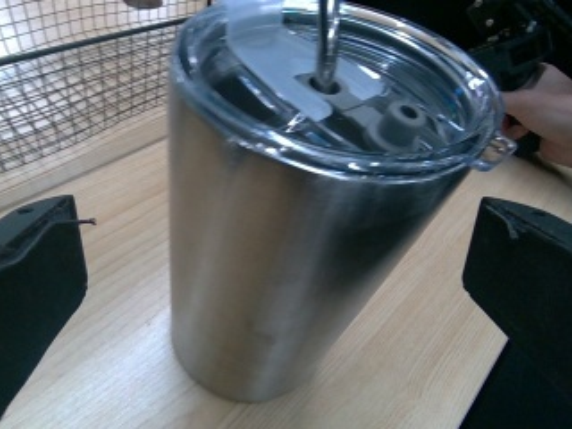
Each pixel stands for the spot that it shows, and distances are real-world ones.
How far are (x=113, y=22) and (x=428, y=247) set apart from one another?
39.4cm

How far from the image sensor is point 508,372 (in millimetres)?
234

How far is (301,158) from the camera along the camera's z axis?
0.086 meters

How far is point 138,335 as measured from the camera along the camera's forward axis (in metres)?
0.203

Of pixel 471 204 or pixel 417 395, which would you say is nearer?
pixel 417 395

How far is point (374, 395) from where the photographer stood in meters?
0.210

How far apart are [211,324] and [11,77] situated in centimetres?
31.1

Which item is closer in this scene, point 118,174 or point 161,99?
point 118,174

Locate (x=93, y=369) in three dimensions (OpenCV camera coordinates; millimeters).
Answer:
(-97, 78, 187)

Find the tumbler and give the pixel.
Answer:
(292,235)

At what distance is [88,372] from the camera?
18.6 centimetres

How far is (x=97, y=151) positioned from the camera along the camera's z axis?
283mm

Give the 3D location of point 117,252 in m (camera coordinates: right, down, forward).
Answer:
(-0.105, 0.024, 0.231)

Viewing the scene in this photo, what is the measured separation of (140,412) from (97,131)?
214mm

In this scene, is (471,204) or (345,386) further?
(471,204)

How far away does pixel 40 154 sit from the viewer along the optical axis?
268mm

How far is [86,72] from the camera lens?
1.120 feet

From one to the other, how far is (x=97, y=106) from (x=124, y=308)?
0.192m
